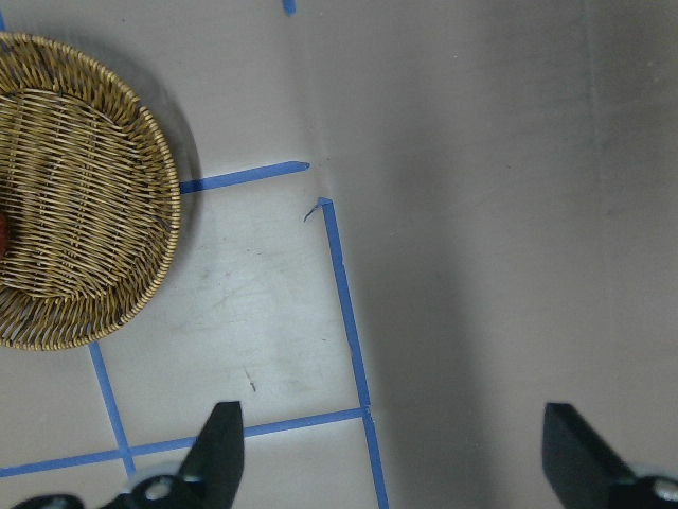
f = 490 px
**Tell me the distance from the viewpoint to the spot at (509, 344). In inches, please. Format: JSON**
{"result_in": 17.8}

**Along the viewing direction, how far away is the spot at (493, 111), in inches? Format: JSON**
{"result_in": 16.3}

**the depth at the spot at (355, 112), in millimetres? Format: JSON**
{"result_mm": 413}

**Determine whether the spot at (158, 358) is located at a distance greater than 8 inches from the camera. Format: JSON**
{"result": true}

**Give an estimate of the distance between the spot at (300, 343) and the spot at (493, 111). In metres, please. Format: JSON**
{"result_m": 0.263}

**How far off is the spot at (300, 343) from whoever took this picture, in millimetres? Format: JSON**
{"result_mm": 449}

